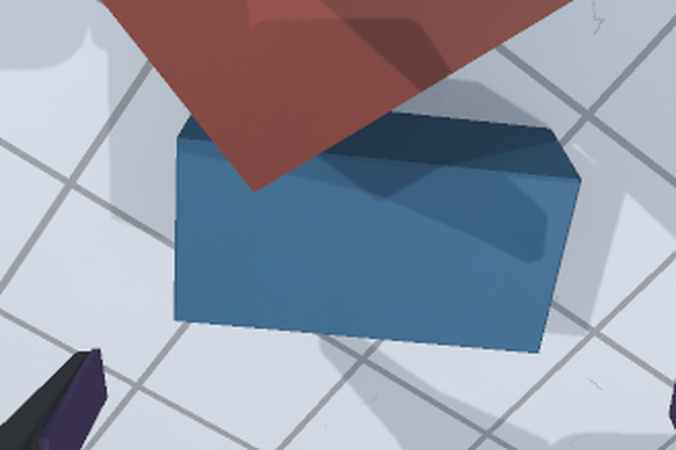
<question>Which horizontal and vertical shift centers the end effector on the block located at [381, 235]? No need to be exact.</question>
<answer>left by 2 millimeters, up by 13 millimeters</answer>
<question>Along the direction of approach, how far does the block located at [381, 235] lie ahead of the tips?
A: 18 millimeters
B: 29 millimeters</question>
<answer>B</answer>
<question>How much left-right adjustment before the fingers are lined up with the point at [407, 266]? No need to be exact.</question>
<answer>right by 4 millimeters</answer>
